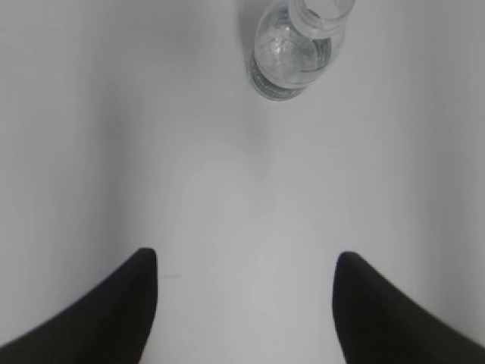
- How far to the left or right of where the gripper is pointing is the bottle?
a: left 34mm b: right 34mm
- b
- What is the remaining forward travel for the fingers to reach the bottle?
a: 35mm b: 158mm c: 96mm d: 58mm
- b
